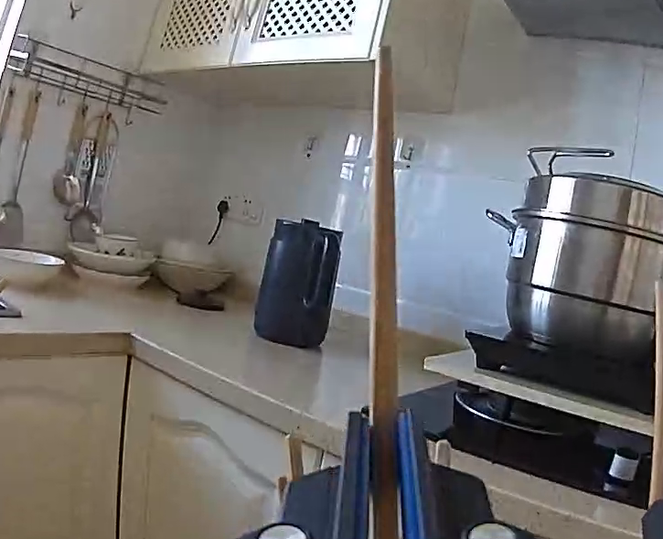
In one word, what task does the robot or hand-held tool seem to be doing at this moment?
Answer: Holding
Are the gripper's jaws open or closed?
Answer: Closed on a wooden stick
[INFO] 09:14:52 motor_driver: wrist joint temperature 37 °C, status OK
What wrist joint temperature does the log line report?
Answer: 37 °C
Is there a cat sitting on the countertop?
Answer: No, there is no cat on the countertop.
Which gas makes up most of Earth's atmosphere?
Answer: Nitrogen
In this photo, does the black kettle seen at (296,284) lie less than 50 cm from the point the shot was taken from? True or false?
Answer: False.
